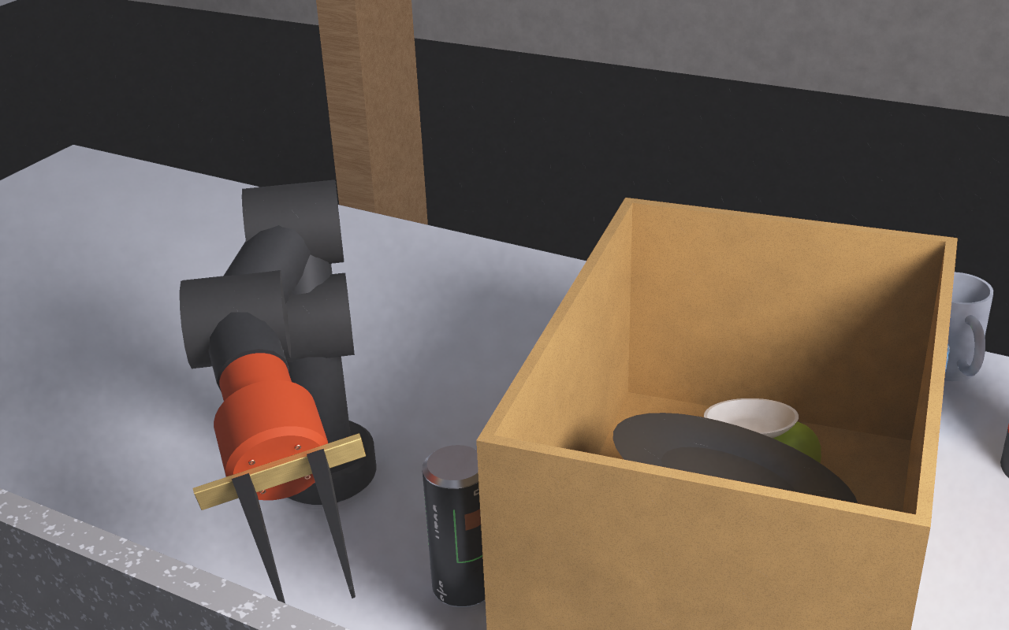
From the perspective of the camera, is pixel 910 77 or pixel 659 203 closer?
pixel 659 203

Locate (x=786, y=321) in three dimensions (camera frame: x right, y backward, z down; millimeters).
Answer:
(268, -1167, 6)

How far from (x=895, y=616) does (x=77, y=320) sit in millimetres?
1006

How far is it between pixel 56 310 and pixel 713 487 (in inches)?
37.25

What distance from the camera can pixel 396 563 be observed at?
41.97 inches

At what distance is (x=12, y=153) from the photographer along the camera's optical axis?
13.235ft

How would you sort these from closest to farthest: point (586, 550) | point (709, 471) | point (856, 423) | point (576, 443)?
point (586, 550) < point (709, 471) < point (576, 443) < point (856, 423)

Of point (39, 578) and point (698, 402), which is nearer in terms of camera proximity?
point (39, 578)

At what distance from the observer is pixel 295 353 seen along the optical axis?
1062 mm

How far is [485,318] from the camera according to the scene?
4.632 ft

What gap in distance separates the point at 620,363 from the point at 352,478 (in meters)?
0.288

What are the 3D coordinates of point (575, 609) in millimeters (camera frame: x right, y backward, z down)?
(52, -899, 215)

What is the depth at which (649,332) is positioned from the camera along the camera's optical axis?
1.226 m

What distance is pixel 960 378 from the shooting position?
1.272 metres

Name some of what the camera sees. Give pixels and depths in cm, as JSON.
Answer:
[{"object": "bowl", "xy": [755, 415], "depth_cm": 113.0}]

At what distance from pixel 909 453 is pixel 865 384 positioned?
77 mm

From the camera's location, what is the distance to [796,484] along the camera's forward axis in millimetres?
996

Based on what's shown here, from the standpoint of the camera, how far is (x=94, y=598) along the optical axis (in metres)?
0.658
